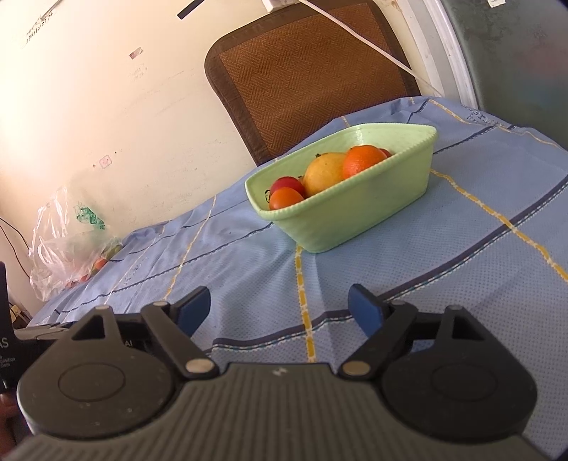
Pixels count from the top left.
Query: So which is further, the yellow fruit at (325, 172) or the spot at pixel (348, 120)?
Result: I think the spot at pixel (348, 120).
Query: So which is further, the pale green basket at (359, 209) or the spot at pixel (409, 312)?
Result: I think the pale green basket at (359, 209).
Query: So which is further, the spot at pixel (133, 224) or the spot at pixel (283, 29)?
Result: I think the spot at pixel (133, 224).
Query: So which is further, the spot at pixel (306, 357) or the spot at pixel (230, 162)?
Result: I think the spot at pixel (230, 162).
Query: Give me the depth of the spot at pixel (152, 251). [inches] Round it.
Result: I'd estimate 18 in.
